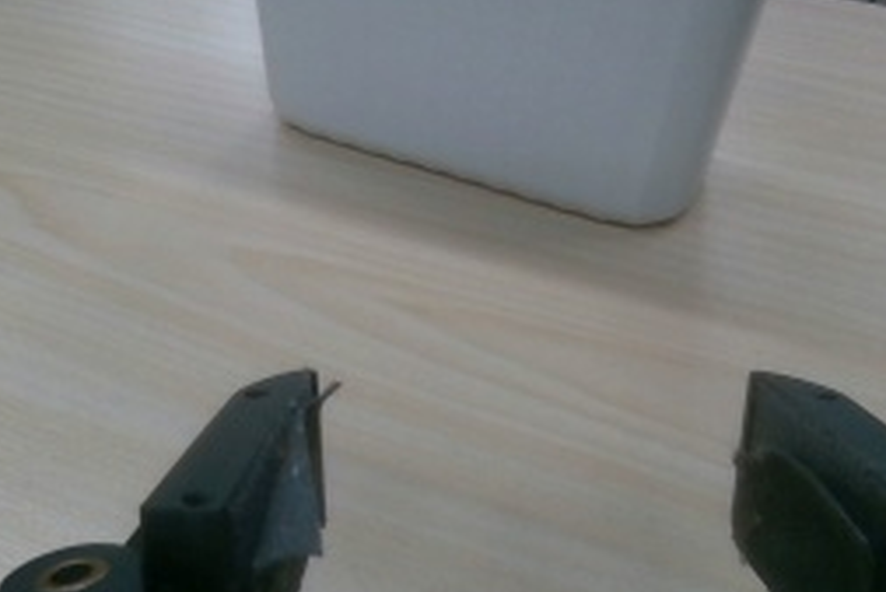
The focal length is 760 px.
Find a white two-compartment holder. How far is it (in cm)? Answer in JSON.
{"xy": [520, 68], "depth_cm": 21.2}
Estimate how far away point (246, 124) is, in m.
0.26
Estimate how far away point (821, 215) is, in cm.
22.5
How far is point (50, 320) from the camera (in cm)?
18.7
